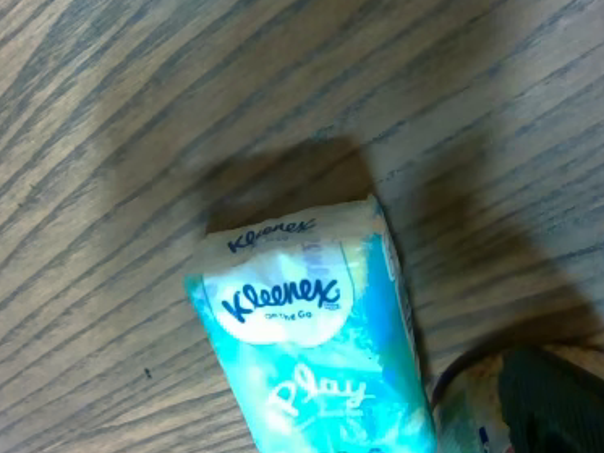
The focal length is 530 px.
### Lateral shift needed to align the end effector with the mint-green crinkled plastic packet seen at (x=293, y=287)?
right: 1.0 cm

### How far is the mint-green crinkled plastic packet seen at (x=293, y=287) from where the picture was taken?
12.8 cm

